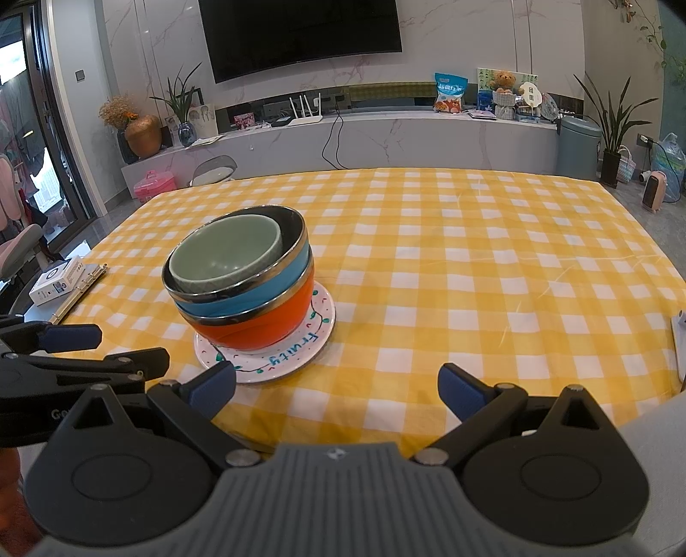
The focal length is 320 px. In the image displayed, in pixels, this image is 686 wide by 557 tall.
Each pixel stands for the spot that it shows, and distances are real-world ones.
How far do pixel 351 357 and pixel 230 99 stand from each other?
2051 millimetres

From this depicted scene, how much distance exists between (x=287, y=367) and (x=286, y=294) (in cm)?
6.0

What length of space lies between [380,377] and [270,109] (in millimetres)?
1926

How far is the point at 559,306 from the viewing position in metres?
0.252

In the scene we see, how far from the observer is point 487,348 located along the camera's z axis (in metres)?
0.234

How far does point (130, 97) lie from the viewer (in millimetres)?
1771

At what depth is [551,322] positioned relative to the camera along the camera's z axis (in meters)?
0.240

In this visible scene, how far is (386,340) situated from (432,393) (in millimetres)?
62

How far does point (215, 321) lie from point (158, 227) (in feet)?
1.384

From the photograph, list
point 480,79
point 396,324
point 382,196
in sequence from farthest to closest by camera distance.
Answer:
point 480,79
point 382,196
point 396,324

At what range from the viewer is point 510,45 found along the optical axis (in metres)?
1.156

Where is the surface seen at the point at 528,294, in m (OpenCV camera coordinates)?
(0.184, 0.008, 0.272)

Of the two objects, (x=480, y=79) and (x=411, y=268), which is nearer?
(x=411, y=268)

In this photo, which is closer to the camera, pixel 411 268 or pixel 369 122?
pixel 411 268

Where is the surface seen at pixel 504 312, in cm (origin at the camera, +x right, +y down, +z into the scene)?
(14.9, 2.4, 25.9)

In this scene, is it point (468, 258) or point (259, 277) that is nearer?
point (259, 277)

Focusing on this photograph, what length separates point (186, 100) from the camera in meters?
1.699

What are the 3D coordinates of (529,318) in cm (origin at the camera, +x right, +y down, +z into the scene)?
(17.1, 2.8, 24.9)

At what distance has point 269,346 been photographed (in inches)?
9.86

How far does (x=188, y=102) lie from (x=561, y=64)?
228.3 cm

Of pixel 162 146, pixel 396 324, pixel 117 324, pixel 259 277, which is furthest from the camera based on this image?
pixel 162 146

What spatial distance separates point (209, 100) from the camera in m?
1.750

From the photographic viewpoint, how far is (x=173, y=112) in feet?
5.926
